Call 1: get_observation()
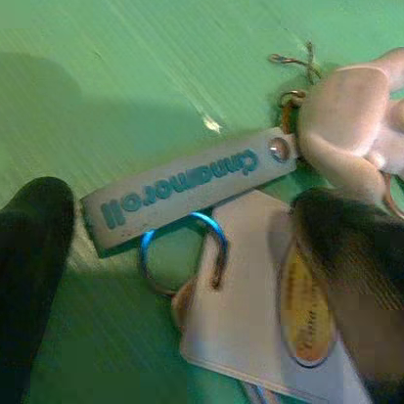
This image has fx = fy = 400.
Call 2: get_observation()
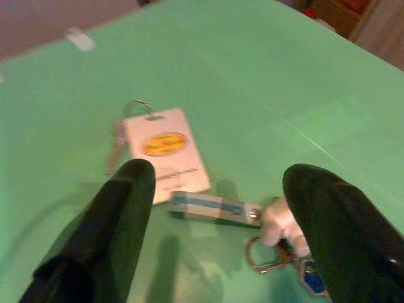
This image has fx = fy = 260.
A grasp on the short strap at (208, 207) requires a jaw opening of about 0.6 inches.
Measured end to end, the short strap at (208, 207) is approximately 2.4 inches.
